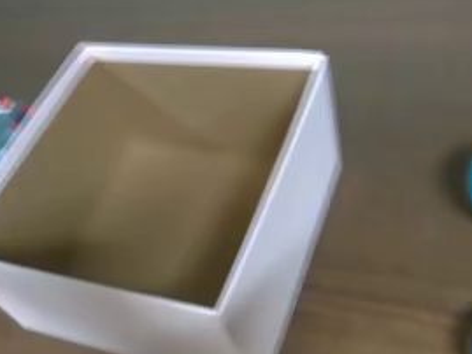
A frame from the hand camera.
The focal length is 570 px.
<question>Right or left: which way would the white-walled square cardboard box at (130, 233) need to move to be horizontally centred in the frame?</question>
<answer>right</answer>
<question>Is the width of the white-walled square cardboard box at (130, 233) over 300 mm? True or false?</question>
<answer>False.</answer>
